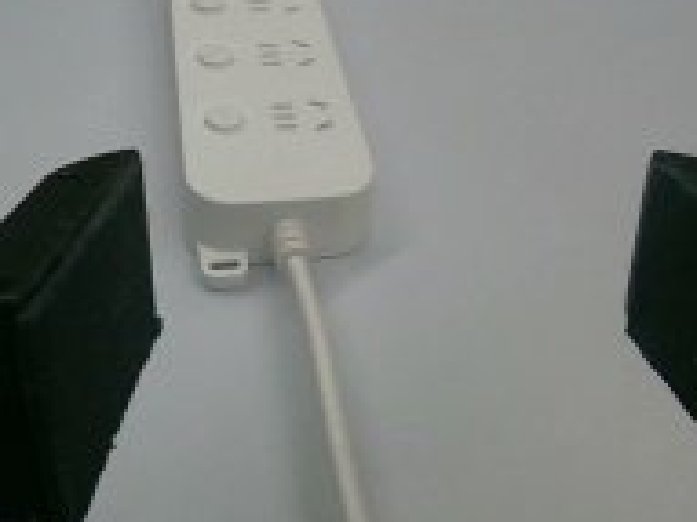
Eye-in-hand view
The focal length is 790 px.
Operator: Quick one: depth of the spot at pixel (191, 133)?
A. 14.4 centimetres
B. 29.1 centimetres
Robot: B.
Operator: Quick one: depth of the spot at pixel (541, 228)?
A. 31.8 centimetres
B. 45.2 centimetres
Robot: A.
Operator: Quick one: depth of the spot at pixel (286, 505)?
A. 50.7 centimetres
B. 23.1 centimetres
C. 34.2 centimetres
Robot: B.
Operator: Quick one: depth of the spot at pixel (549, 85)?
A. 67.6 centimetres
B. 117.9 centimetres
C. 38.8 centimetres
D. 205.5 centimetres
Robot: C.
